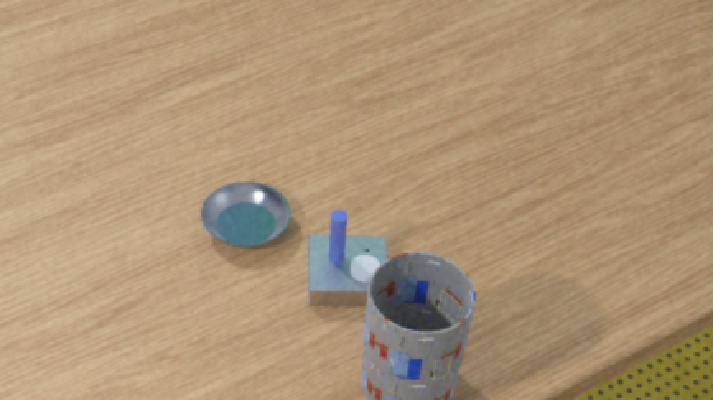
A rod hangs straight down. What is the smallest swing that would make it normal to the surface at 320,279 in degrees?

Around 0°.

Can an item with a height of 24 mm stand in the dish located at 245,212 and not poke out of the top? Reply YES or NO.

NO.

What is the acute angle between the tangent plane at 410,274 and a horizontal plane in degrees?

Around 90°.

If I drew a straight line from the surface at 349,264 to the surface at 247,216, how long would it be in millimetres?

Around 122 mm.

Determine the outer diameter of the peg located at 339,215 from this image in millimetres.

Around 15 mm.

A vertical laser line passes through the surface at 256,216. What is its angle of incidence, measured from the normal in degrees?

Around 0°.

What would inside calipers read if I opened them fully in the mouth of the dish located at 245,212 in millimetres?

Around 81 mm.

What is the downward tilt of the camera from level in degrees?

Around 45°.

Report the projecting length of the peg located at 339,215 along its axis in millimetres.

Around 55 mm.

